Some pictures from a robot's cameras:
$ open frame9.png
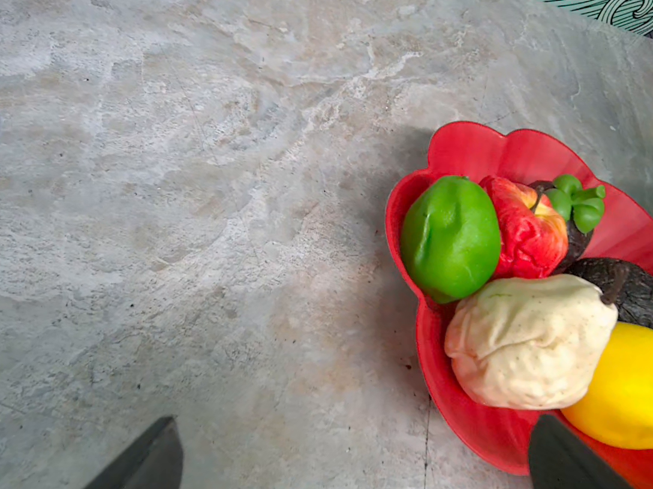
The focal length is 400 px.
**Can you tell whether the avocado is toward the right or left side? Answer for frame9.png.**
Right

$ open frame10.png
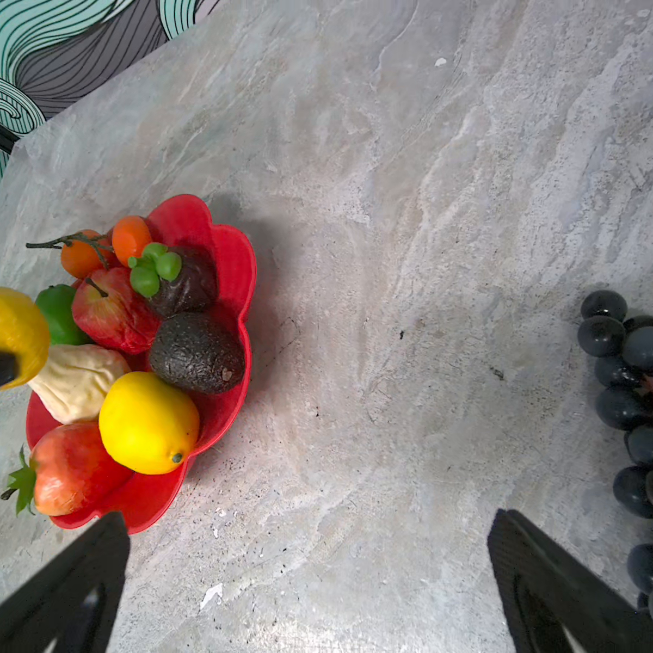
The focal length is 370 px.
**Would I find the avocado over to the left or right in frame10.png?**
Left

